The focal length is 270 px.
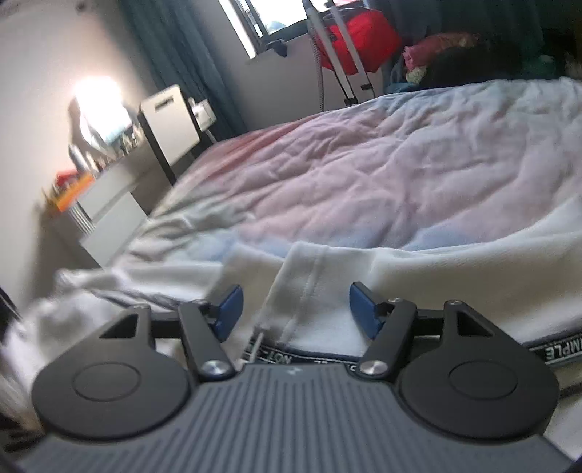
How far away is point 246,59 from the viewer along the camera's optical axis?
1.503 meters

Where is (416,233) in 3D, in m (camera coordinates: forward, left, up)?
(0.203, -0.097, -0.003)

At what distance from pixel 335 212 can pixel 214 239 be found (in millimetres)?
156

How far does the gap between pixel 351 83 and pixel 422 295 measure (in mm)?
1126

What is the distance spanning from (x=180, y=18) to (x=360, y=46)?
131.8cm

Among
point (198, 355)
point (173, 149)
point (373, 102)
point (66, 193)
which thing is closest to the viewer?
point (198, 355)

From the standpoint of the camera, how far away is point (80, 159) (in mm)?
1045

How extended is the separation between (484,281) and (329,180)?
0.773 feet

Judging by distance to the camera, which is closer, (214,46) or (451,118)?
(451,118)

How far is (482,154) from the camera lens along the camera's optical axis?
0.236 m

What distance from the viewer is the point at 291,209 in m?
0.315

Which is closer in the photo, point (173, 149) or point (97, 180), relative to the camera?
point (97, 180)

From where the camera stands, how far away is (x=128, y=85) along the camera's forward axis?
147.4 centimetres

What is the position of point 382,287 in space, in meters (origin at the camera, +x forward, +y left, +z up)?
(0.136, -0.046, -0.031)

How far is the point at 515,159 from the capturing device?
8.11 inches

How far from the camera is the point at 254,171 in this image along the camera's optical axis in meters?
0.423

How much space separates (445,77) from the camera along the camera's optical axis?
716mm

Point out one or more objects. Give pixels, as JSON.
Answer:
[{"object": "lettered zipper tape", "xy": [560, 351]}]
